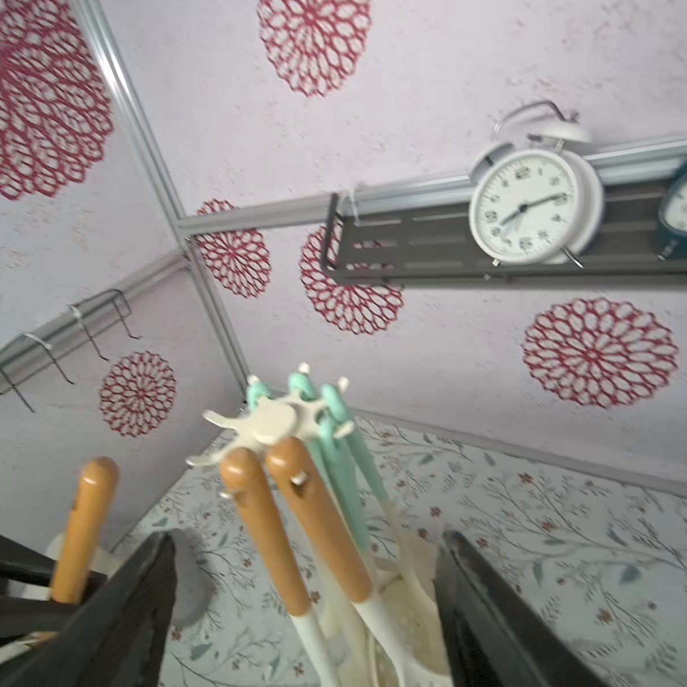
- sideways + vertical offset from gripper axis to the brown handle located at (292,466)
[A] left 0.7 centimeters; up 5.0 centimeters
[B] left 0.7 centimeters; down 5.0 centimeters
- [B]
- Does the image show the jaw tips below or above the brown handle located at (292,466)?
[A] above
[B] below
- [B]
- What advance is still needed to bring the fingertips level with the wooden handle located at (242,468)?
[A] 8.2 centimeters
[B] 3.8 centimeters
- [A]
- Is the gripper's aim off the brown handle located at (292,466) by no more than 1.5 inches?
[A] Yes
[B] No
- [B]
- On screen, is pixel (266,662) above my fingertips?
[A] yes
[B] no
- [B]
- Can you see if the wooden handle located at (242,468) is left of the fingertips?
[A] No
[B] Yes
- [B]
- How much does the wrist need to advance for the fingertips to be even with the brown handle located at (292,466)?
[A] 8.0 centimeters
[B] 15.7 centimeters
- [A]
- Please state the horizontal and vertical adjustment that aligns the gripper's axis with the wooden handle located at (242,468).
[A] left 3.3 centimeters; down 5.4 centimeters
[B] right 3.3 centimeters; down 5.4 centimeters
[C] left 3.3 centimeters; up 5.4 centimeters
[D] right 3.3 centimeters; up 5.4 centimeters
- [A]
